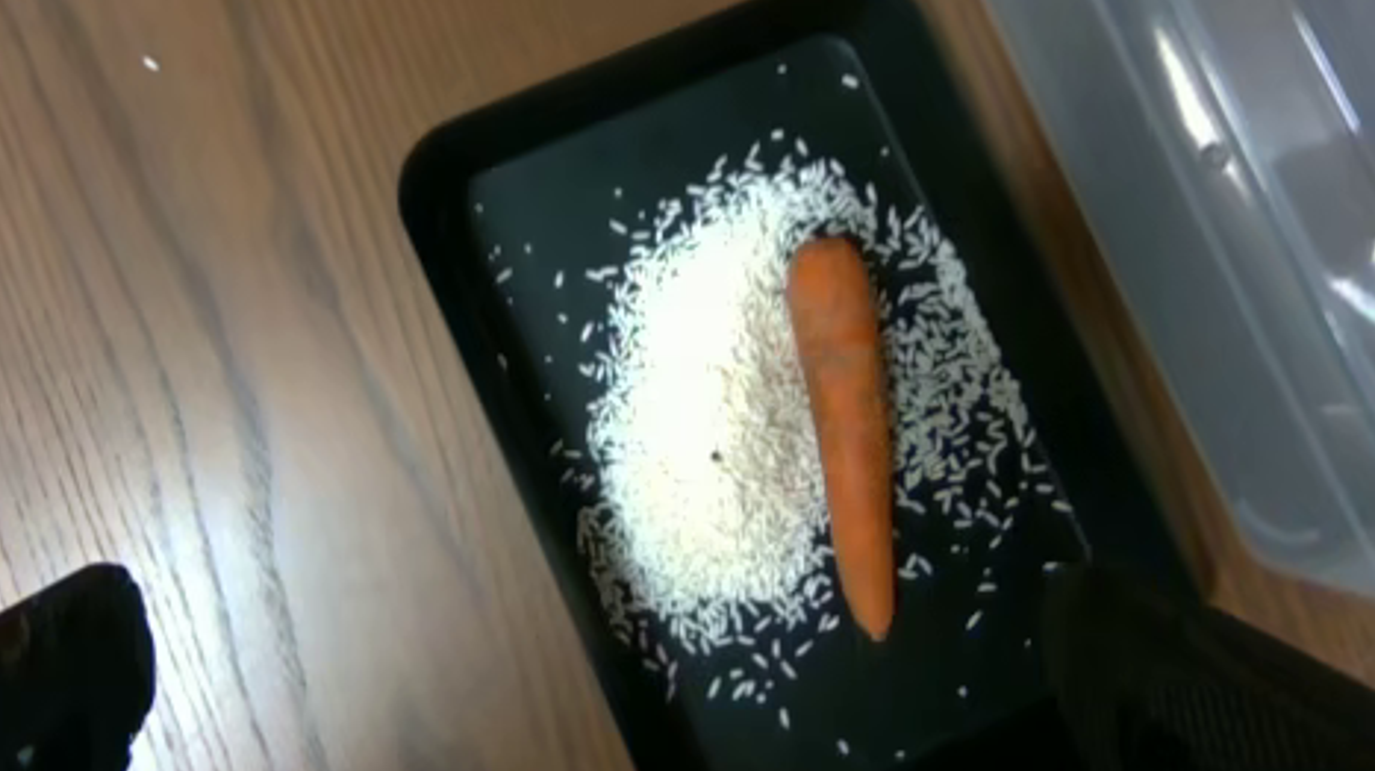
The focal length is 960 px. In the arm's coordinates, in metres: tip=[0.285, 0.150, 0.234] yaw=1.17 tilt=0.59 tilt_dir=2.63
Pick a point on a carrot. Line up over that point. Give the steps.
Carrot: at (831, 289)
Going straight down, the gripper lands at: (538, 460)
Offset right in the image ≈ 0.096 m
Offset up in the image ≈ 0.059 m
Image right, in the arm's axes = (cos(yaw), sin(yaw)) = (cos(1.17), sin(1.17)) = (0.390, 0.921)
Image up, in the arm's axes = (-sin(yaw), cos(yaw)) = (-0.921, 0.390)
Move = offset right × image right + offset up × image up = 0.096 × (0.390, 0.921) + 0.059 × (-0.921, 0.390) = (-0.017, 0.111) m
New position = tip + move = (0.285, 0.150) + (-0.017, 0.111) = (0.268, 0.261) m
Distance to move = √((-0.017)² + 0.111²) = 0.112 m
Lined up before moving (within 0.02 m)? 0.112 ≥ 0.02, so no
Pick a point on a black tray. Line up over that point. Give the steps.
Black tray: at (934, 698)
Going straight down, the gripper lands at: (538, 460)
Offset right in the image ≈ 0.139 m
Offset up in the image ≈ -0.082 m
Image right, in the arm's axes = (cos(yaw), sin(yaw)) = (cos(1.17), sin(1.17)) = (0.390, 0.921)
Image up, in the arm's axes = (-sin(yaw), cos(yaw)) = (-0.921, 0.390)
Move = offset right × image right + offset up × image up = 0.139 × (0.390, 0.921) + (-0.082) × (-0.921, 0.390) = (0.130, 0.096) m
New position = tip + move = (0.285, 0.150) + (0.130, 0.096) = (0.415, 0.246) m
Distance to move = √(0.130² + 0.096²) = 0.162 m
Lined up before moving (within 0.02 m)? 0.162 ≥ 0.02, so no
